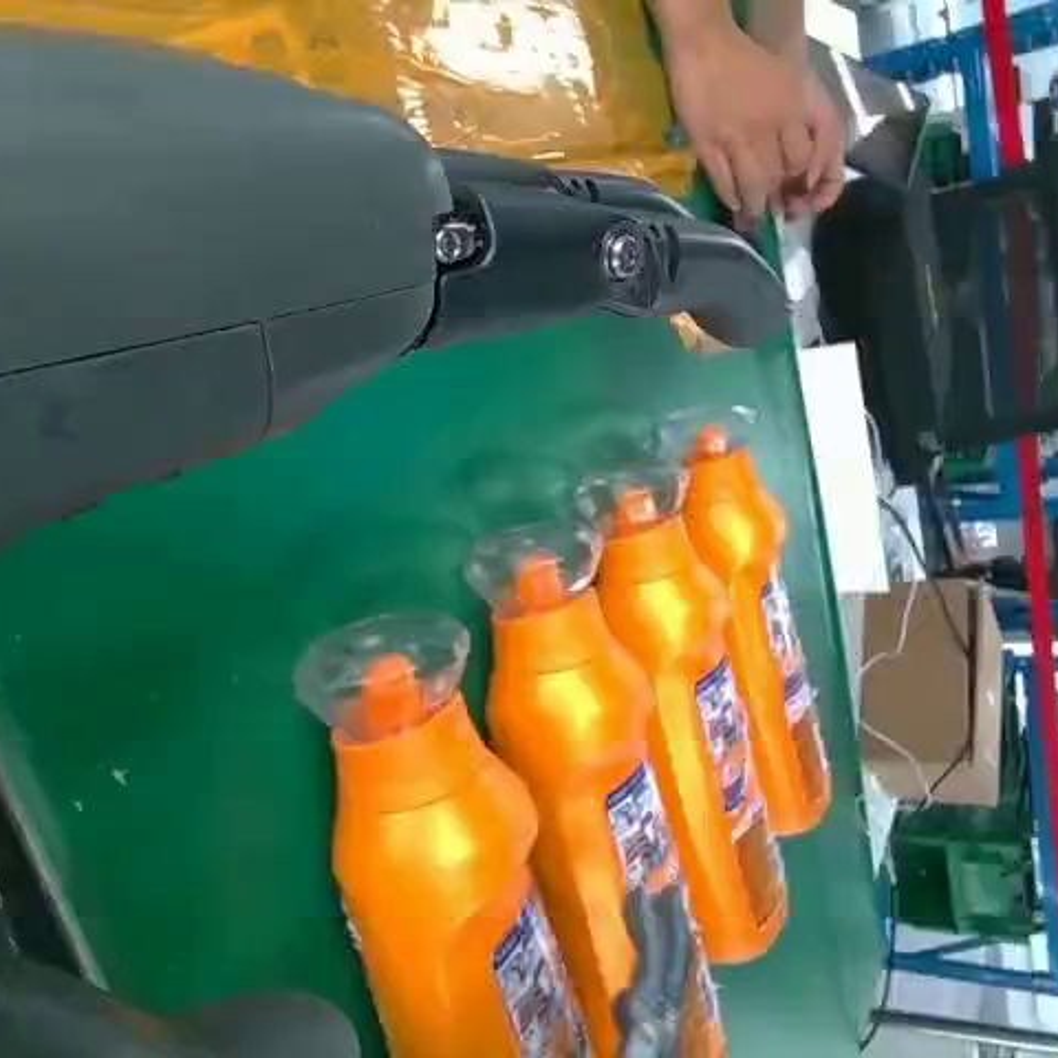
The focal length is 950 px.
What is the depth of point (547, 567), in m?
0.423
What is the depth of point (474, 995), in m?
0.334
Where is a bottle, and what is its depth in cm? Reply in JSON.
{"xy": [437, 821], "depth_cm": 32.8}
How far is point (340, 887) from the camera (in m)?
0.344
